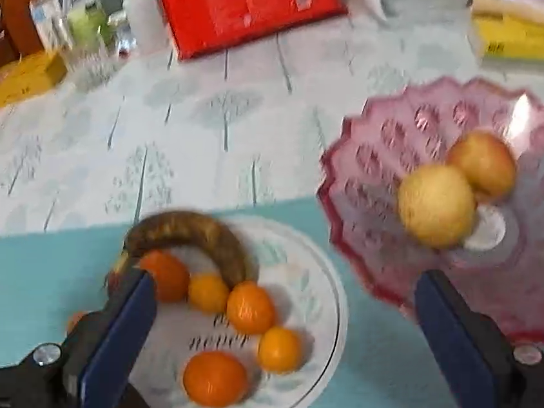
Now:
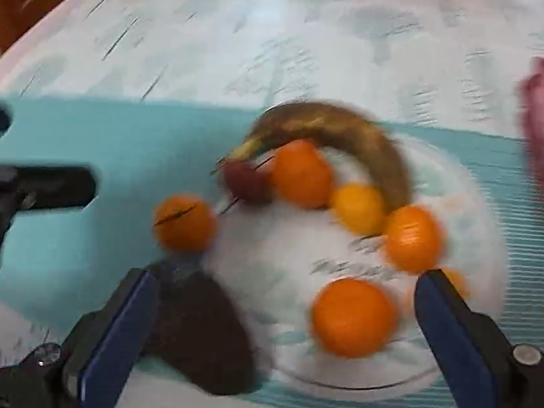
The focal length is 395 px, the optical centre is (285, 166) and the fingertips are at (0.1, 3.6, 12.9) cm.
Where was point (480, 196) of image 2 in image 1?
[317, 253]
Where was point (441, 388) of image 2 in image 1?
out of view
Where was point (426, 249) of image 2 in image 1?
[263, 316]
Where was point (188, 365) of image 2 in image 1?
out of view
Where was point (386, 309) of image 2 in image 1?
[241, 368]
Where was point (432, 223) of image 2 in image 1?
[267, 293]
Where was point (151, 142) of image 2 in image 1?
[55, 269]
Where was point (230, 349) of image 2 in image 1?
out of view
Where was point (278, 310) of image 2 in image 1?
[169, 382]
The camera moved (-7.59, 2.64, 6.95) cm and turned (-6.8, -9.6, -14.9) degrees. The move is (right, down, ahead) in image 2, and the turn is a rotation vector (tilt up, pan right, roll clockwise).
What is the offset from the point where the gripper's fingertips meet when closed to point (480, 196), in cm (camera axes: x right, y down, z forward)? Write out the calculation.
In image 1: (317, 253)
Lens distortion: too large to triangulate
Depth by eye ≈ 26.5 cm
Right of the camera ≈ 14.3 cm
Down from the camera ≈ 2.2 cm
Offset = (right, down, depth) - fingertips = (14.3, 2.2, 26.5) - (0.1, 3.6, 12.9) = (14.2, -1.4, 13.6) cm
If I closed now, would that point be between the fingertips? no
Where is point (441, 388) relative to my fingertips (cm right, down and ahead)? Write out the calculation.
In image 1: out of view, so can't triangulate
Depth by eye ≈ 18.4 cm
Right of the camera ≈ 8.7 cm
Down from the camera ≈ 12.5 cm
Offset = (right, down, depth) - fingertips = (8.7, 12.5, 18.4) - (0.1, 3.6, 12.9) = (8.6, 8.9, 5.5) cm
If I closed now, would that point be between the fingertips? no
